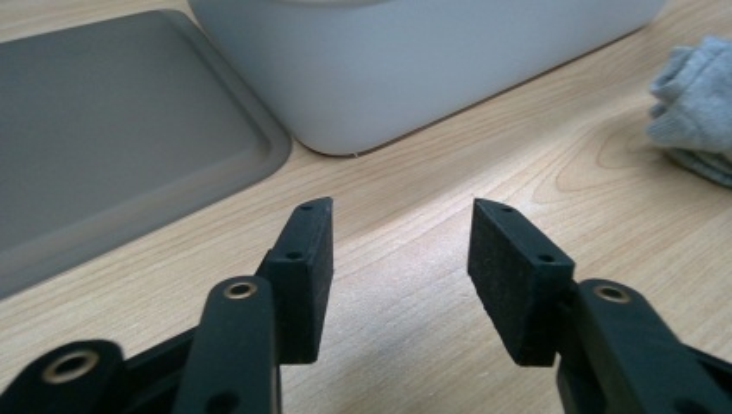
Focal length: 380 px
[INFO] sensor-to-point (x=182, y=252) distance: 154 millimetres.
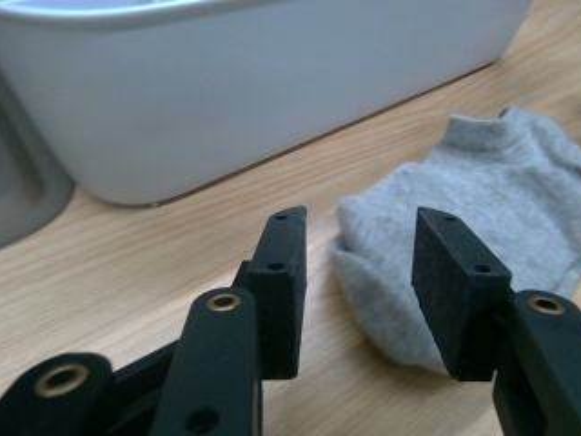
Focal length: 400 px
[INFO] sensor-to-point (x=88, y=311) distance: 136 millimetres.
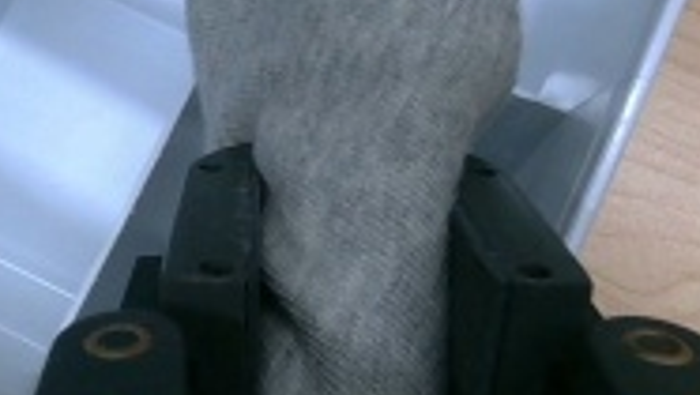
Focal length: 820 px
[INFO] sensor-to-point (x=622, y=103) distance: 117 millimetres.
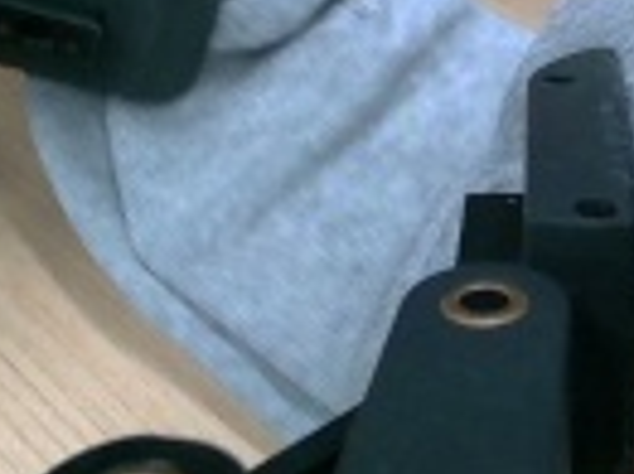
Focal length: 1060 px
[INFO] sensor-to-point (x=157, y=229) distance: 185 millimetres.
